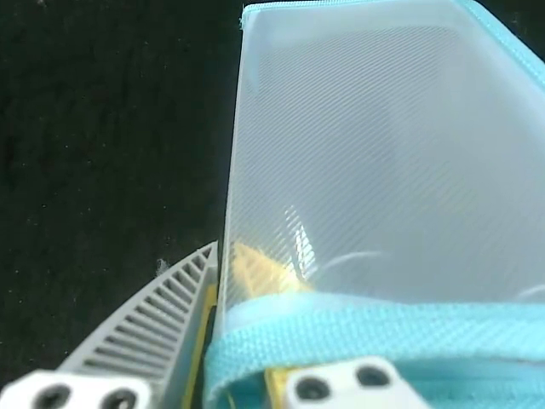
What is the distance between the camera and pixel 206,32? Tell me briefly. Somewhere near 23.7 cm.
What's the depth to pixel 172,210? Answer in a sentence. It's about 21.2 cm away.
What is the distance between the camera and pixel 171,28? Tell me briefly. Close to 23.6 cm.
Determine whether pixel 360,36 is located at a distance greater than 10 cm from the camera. yep
